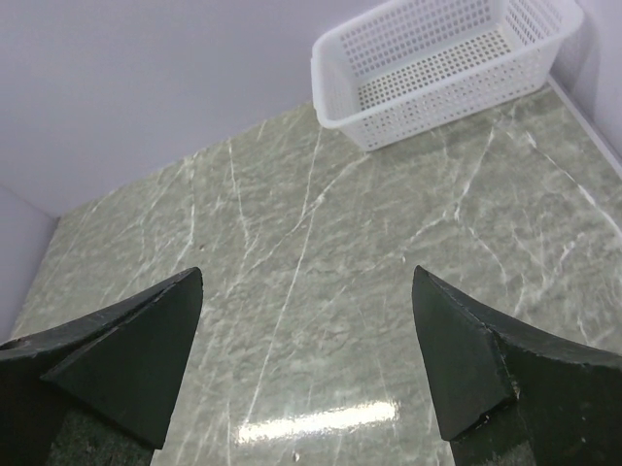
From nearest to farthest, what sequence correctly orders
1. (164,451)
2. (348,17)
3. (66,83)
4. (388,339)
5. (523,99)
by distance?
(388,339) < (164,451) < (523,99) < (348,17) < (66,83)

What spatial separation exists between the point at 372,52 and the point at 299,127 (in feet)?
0.63

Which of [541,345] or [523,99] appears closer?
[541,345]

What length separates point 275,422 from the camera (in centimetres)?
45.3

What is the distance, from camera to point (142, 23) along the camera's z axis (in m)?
0.64

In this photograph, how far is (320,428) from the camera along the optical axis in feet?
1.40

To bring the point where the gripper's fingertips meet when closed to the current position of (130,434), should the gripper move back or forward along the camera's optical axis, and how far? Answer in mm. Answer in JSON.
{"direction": "back", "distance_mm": 55}

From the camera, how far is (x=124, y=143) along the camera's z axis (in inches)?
32.93

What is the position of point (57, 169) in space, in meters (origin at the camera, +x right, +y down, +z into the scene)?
(-0.613, -0.146, 0.888)

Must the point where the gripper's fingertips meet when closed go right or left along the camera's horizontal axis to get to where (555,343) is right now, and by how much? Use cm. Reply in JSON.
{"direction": "right", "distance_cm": 5.4}

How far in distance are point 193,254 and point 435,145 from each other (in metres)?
0.45

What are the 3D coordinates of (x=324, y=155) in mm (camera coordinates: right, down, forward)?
(9, -132, 669)

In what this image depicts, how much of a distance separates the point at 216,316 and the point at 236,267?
3.25 inches

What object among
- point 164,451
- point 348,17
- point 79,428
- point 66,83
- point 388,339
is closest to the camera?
point 79,428

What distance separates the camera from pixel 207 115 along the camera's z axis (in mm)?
793

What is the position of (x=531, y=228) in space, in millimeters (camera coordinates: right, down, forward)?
(248, -3, 444)

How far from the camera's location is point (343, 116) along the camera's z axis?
61.1 centimetres

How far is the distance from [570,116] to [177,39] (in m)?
0.63

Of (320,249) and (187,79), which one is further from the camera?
(187,79)

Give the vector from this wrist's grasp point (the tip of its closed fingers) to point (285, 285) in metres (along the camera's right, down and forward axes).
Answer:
(-0.043, 0.061, 0.406)

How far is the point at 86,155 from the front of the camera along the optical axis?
2.819 feet

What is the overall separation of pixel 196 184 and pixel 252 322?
373 mm

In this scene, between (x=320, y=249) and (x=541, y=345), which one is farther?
(x=320, y=249)

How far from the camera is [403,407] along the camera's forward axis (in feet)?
1.32

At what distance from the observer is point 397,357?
0.43m

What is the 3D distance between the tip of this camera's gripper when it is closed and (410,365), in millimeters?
320

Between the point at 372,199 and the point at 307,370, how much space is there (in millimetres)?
258
